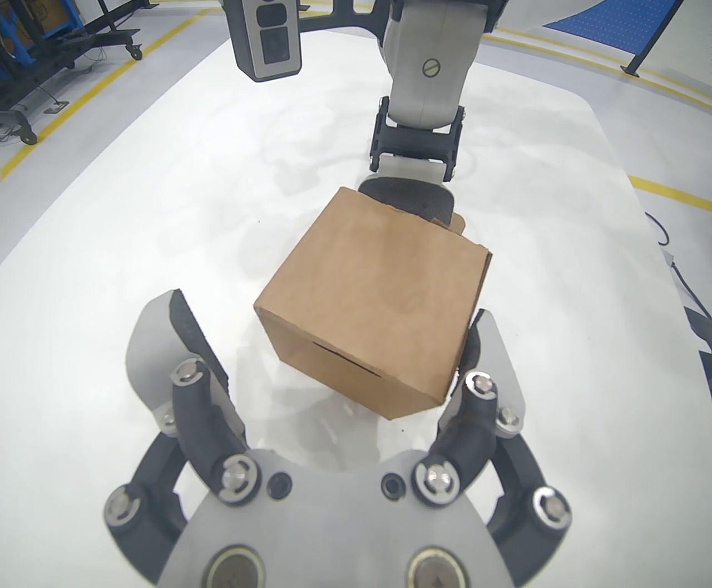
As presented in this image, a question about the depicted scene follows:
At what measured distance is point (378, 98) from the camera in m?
0.333

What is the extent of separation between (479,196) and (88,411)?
0.359m

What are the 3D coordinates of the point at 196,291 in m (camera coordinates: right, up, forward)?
(-0.106, 0.005, 0.194)

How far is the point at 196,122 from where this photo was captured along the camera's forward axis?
28.6 centimetres

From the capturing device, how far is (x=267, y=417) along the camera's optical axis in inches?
6.27

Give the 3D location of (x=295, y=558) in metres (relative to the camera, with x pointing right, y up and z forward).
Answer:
(-0.009, -0.050, 0.048)

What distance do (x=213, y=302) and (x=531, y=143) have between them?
1.330 ft

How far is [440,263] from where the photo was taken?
0.114 metres

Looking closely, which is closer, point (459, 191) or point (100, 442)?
point (100, 442)

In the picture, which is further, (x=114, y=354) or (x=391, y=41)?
(x=114, y=354)

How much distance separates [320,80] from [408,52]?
0.289 meters

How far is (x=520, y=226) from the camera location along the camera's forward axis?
0.821 feet

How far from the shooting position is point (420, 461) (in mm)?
60

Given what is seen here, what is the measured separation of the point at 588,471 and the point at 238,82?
1.694 feet

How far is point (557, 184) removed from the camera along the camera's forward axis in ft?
0.935

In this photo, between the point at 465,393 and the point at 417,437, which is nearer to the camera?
the point at 465,393

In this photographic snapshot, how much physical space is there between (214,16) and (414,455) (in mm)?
3334

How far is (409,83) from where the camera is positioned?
0.134 meters

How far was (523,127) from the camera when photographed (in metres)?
0.333

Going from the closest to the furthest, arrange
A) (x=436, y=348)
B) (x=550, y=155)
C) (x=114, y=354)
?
(x=436, y=348) < (x=114, y=354) < (x=550, y=155)

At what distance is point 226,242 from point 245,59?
0.402ft

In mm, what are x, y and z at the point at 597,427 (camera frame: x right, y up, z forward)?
(176, -88, 168)

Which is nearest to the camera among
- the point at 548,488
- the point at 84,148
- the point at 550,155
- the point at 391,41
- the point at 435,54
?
the point at 548,488
